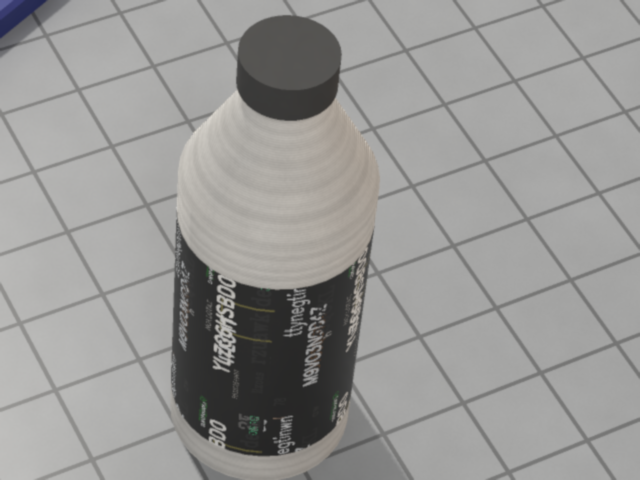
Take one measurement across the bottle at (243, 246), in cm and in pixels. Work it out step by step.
Actual span: about 6.1 cm
Opposite edges: (175, 243), (370, 252)
Span in pixels = sqrt((370 - 175)^2 + (252 - 243)^2) = 195 px
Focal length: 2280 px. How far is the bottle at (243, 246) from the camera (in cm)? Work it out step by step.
Depth = focal length * actual span / span in pixels = 2280 * 6.1 / 195 = 71.3 cm
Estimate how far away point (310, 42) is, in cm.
66.0
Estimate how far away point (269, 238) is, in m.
0.677
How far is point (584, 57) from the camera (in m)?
0.912
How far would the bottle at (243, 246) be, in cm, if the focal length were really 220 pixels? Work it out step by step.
Depth = focal length * actual span / span in pixels = 220 * 6.1 / 195 = 6.9 cm
